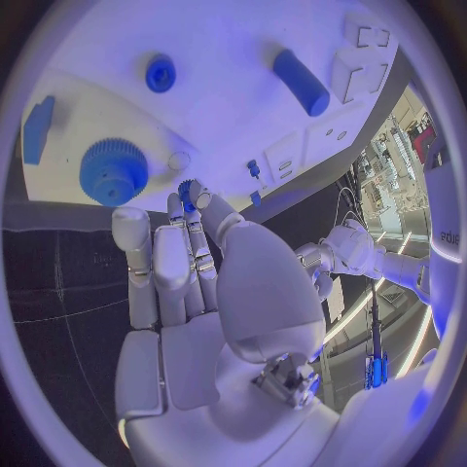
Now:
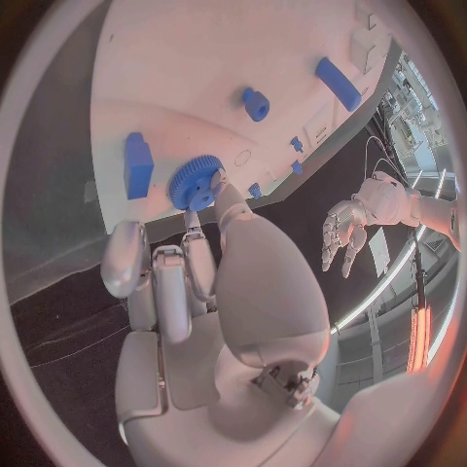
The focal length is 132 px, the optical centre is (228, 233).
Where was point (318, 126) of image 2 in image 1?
[282, 157]
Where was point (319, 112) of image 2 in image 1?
[285, 138]
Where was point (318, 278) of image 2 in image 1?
hidden
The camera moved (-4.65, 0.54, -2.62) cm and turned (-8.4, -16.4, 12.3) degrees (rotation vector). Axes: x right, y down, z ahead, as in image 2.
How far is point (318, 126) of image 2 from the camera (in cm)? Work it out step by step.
Match in image 1: (282, 157)
Lens distortion: too large to triangulate
Depth ≈ 16.3 cm
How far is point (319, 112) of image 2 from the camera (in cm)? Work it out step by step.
Match in image 1: (285, 138)
Lens distortion: too large to triangulate
Depth ≈ 13.3 cm
